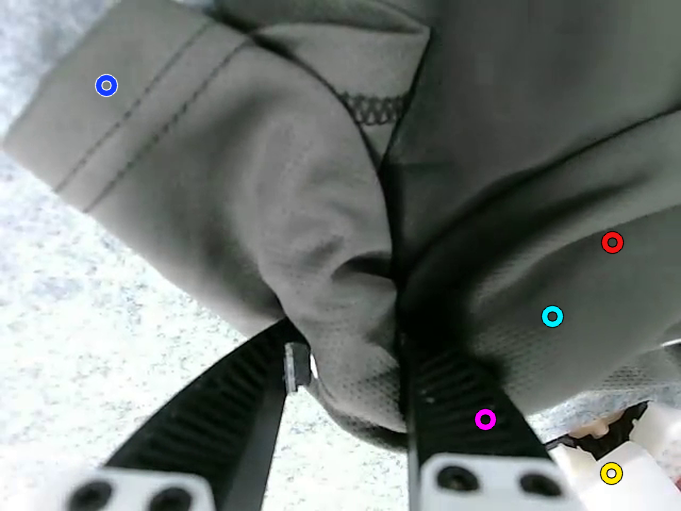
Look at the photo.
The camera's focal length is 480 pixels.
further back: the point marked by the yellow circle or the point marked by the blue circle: The point marked by the yellow circle.
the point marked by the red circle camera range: 0.119 meters.
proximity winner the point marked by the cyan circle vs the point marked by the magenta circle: The point marked by the magenta circle.
